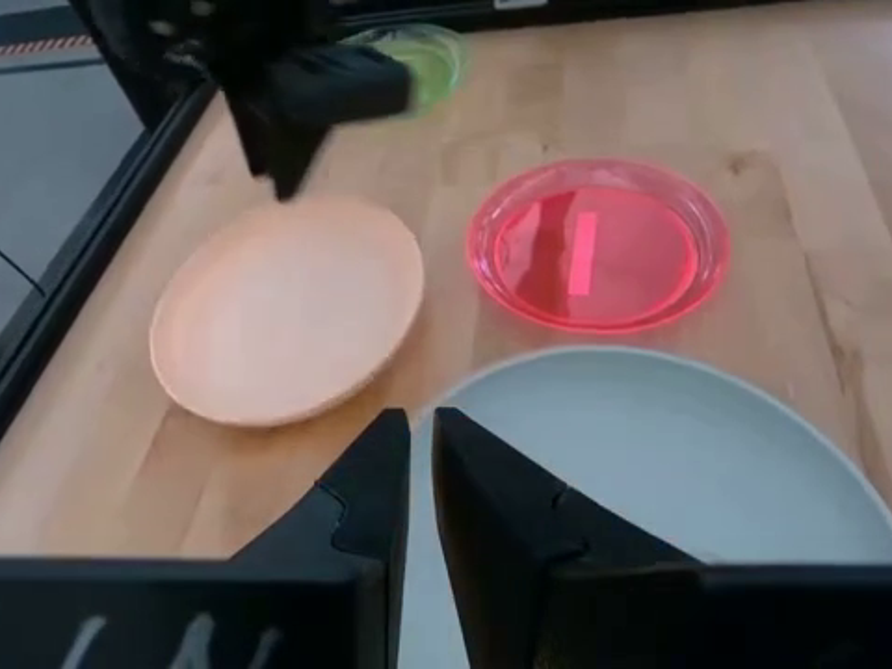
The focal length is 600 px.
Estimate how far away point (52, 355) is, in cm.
43.1
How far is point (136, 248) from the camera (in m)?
0.488
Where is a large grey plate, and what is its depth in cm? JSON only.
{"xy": [669, 439], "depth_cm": 28.9}
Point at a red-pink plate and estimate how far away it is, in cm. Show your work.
Location: (601, 240)
Endpoints: (467, 246), (727, 246)
Size in the image = 727 - 467 = 260 px
Actual size ≈ 15.9 cm
Depth = focal length * actual size / size in the image = 600 * 15.9 / 260 = 36.7 cm
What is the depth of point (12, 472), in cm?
37.5
